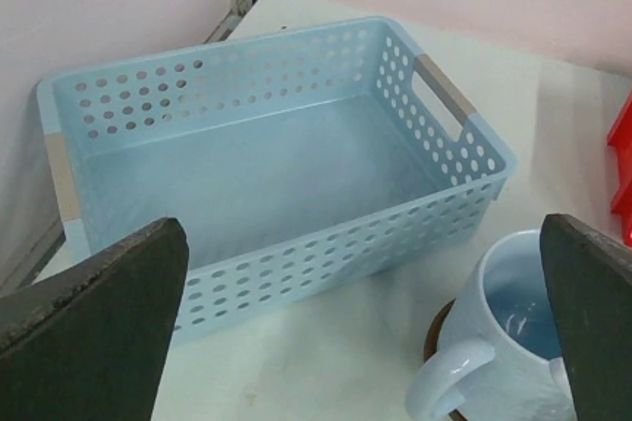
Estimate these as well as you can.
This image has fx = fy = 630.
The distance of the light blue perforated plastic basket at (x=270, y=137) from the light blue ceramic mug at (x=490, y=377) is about 304 mm.
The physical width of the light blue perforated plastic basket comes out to 299 mm.
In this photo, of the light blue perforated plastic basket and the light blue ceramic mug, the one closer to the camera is the light blue ceramic mug.
